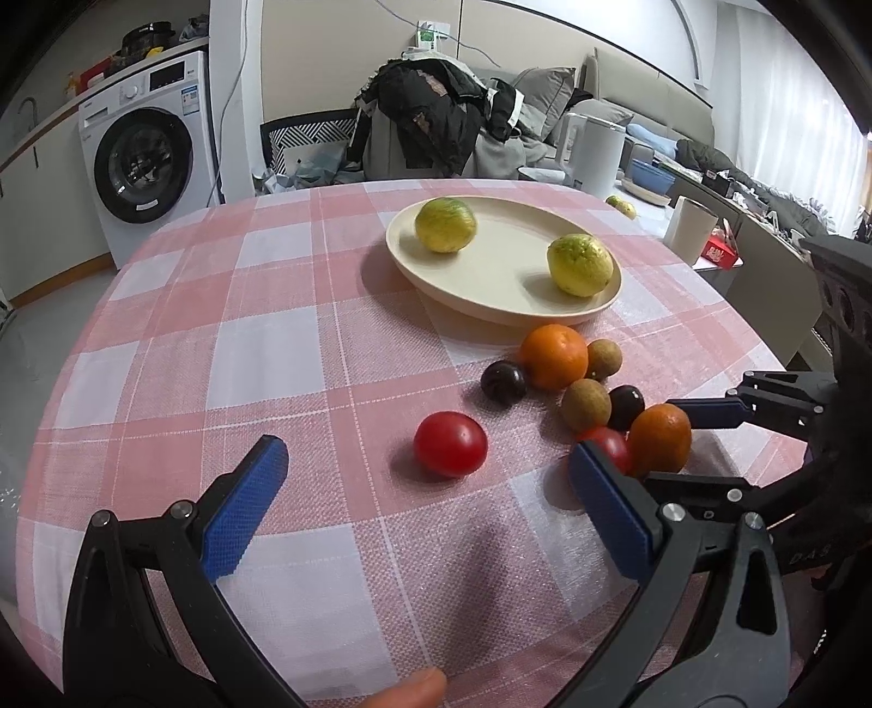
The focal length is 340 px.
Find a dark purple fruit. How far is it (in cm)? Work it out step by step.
Location: (504, 382)
Edges: (492, 364), (515, 403)
Span in pixels = √((515 - 492)² + (403 - 364)²) = 45 px
True span ≈ 2.5 cm
Distance from the camera = focal length · true span / span in pixels = 340 · 2.5 / 45 = 18.9 cm
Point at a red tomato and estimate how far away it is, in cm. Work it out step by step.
Location: (449, 441)
Edges: (416, 432), (486, 455)
Span in pixels = √((486 - 416)² + (455 - 432)²) = 74 px
True span ≈ 3.3 cm
Distance from the camera = focal length · true span / span in pixels = 340 · 3.3 / 74 = 15.2 cm
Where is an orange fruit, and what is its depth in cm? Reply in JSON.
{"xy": [658, 441], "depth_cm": 12.9}
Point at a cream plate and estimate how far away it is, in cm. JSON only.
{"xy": [497, 281], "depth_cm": 26.3}
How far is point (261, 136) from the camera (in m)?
1.359
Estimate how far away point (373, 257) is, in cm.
29.0
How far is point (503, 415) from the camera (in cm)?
18.1
